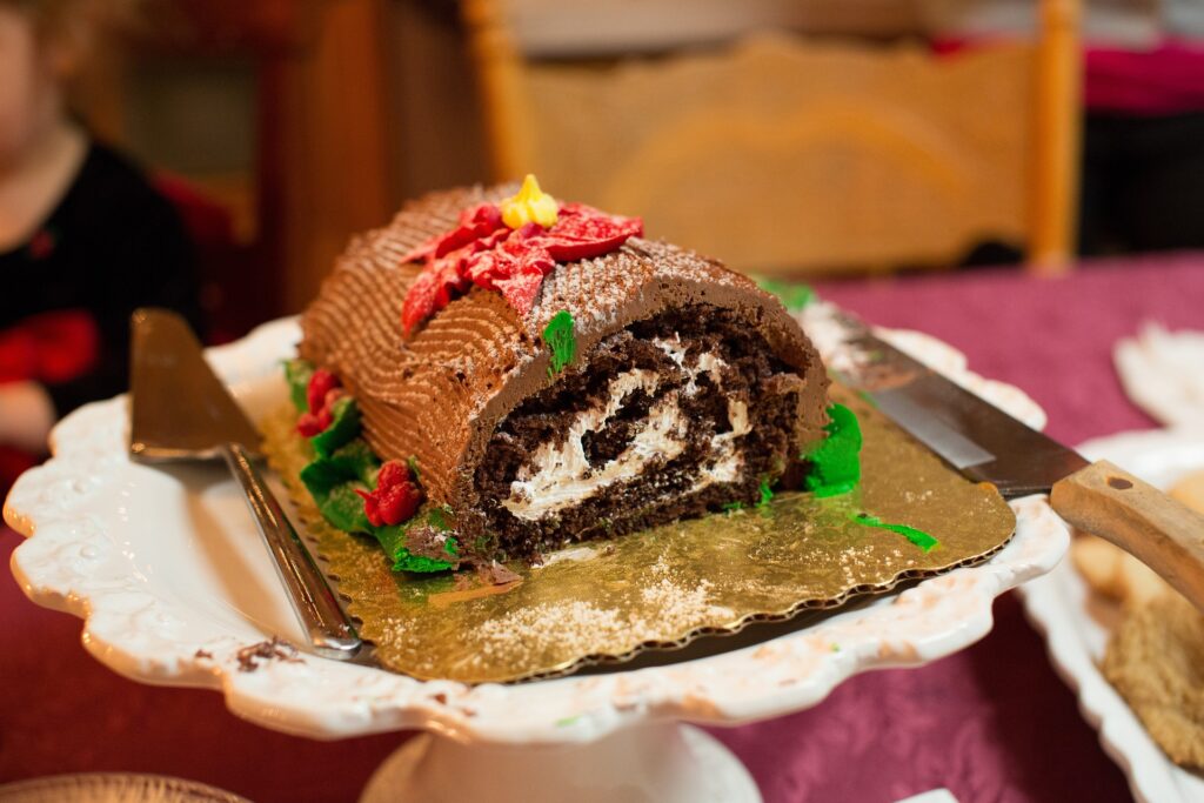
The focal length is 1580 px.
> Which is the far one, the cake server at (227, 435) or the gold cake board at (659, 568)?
the cake server
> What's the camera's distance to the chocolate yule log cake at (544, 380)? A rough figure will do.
approx. 18 inches
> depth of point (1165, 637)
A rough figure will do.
approx. 18 inches
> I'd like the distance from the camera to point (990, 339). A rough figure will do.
approx. 28 inches
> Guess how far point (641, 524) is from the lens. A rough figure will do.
approx. 19 inches
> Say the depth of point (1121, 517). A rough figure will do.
approx. 17 inches
